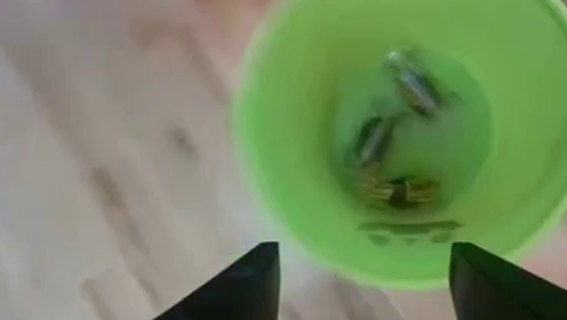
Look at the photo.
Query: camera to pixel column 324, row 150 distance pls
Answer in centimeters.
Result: The camera is 30.0 cm from pixel column 324, row 150.
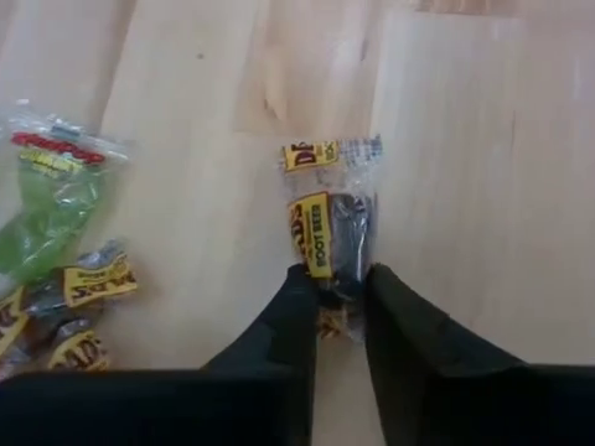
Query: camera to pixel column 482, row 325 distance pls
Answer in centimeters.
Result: The camera is 10.4 cm from pixel column 482, row 325.
